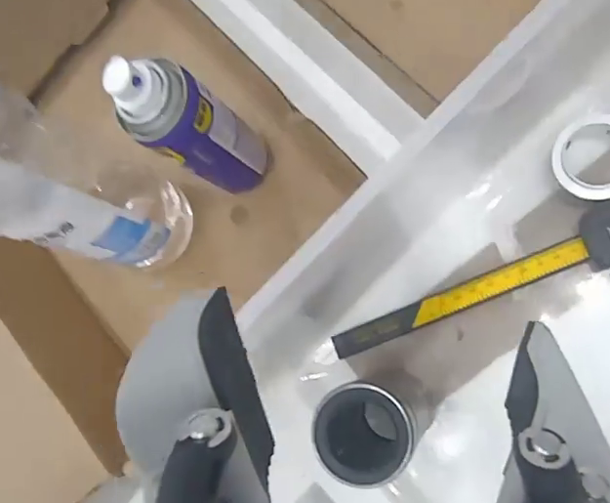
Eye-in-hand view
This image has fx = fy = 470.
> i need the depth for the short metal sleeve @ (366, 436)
0.230 m
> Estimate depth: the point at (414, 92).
0.303 m
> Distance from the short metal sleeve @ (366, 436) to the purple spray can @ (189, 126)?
0.183 m
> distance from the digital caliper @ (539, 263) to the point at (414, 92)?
0.133 m
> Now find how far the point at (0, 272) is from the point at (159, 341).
0.288 m
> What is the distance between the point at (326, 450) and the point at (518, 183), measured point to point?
0.190 m
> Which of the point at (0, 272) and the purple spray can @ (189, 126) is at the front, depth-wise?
the purple spray can @ (189, 126)
